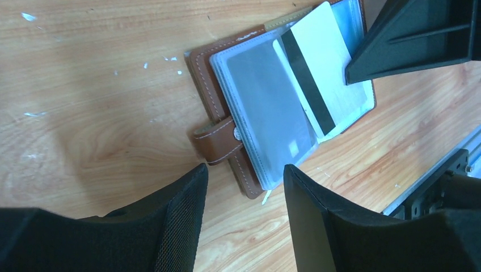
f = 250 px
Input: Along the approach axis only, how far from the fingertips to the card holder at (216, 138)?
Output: The axial distance from the jaws to the card holder at (216, 138) is 0.009 meters.
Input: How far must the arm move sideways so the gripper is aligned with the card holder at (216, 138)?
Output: To line the gripper up with the card holder at (216, 138), it needs to move 0.016 meters to the left.
